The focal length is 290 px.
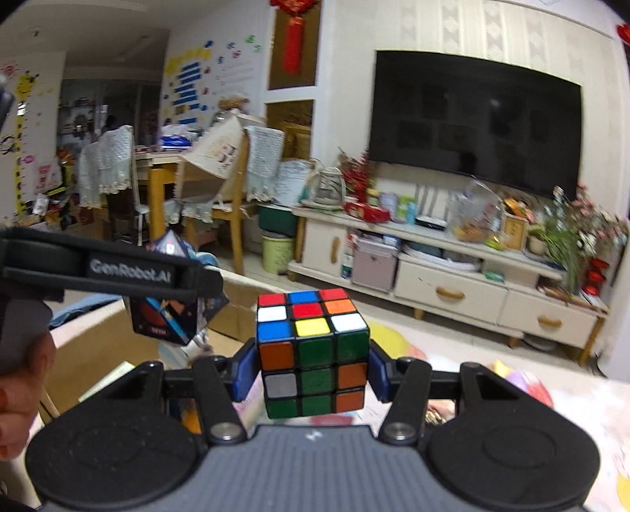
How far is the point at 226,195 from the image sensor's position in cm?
141.2

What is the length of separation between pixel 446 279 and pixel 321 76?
1.25 meters

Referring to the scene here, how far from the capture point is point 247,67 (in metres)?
1.55

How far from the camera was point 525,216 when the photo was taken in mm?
1068

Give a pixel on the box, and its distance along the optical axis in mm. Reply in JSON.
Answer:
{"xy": [98, 347], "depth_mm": 242}

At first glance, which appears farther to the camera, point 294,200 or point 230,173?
point 294,200

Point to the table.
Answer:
(582, 402)

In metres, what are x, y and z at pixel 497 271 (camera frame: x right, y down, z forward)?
(0.762, -0.021, 1.055)

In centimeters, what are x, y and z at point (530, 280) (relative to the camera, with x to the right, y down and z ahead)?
(90.1, 1.5, 98.4)

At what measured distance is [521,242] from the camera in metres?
1.03

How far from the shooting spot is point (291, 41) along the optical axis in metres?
1.32

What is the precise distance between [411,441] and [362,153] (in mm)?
1527

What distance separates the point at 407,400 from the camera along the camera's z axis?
2.67 inches

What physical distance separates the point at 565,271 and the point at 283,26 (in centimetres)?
204.8

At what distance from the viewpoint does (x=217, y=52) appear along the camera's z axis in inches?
64.06

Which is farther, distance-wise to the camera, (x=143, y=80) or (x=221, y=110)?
(x=143, y=80)

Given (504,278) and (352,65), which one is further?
(352,65)

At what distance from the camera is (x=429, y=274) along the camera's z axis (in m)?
1.16

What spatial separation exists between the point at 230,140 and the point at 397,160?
0.81 meters
